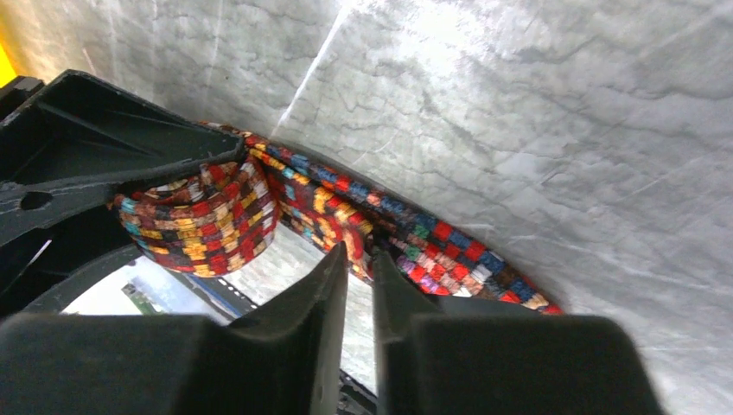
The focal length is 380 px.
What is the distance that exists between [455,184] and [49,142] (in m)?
0.169

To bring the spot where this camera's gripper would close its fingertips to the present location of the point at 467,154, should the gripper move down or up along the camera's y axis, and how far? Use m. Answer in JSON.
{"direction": "up", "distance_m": 0.035}

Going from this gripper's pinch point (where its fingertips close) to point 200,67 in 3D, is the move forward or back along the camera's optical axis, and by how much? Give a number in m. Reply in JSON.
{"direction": "forward", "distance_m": 0.022}

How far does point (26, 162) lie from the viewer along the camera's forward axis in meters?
0.150

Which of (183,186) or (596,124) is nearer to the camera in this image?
(596,124)

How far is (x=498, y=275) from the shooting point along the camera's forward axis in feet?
0.448

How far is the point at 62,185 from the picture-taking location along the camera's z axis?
13.8 cm

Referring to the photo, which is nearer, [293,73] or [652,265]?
[652,265]

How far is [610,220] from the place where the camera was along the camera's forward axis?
106 millimetres

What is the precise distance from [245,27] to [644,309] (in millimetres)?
168

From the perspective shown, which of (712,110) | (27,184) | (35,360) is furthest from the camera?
(27,184)

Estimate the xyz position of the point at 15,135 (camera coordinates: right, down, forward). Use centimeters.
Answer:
(-13.9, -2.7, 14.4)

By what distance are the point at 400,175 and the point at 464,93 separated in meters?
0.044

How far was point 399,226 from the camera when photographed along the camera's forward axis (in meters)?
0.151

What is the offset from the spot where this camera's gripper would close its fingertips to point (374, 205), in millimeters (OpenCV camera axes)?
(6, -19, 2)

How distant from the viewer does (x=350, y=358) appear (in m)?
0.312

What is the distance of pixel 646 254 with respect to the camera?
4.18 inches

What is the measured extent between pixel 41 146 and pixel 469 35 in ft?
0.572

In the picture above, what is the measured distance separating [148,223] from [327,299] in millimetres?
101

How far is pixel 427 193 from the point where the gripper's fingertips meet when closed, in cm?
3.6

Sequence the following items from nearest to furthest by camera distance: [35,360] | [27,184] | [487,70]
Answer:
[35,360] < [487,70] < [27,184]

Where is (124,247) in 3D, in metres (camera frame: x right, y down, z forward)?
(-0.120, 0.020, 0.179)

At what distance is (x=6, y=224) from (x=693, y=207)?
211mm

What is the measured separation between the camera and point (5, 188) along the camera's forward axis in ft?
0.425

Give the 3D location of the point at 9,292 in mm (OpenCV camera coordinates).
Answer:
(-145, 34, 148)

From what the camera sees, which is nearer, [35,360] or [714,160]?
[35,360]

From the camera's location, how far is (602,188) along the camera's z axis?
10.1cm
